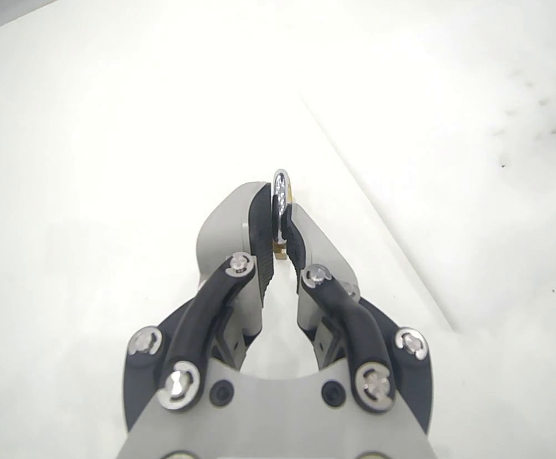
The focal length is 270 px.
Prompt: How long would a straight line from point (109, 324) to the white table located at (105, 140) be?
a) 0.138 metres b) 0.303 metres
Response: a

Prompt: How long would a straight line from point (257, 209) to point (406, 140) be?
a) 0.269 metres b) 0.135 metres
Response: b

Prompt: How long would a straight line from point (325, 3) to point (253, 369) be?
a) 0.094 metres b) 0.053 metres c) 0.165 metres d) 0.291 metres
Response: d

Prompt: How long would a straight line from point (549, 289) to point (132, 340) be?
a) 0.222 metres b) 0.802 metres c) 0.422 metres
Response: a

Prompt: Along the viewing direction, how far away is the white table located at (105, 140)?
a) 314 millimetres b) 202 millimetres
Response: b

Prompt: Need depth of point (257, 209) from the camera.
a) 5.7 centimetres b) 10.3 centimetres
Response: b

